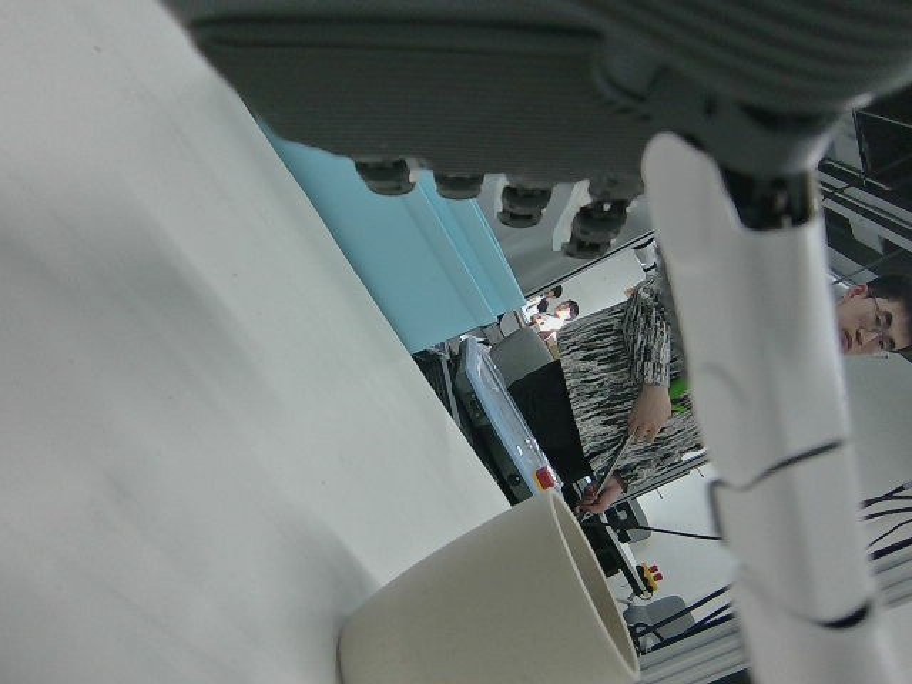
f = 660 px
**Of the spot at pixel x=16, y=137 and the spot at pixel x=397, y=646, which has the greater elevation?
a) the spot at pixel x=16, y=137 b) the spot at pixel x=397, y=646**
b)

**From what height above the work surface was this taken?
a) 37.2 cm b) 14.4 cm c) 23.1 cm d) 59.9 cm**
b)

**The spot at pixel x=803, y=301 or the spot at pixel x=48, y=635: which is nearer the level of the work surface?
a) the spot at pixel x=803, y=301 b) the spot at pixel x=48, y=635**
b)

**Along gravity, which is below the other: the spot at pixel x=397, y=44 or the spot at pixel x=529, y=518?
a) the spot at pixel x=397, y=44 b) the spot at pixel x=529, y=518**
b)

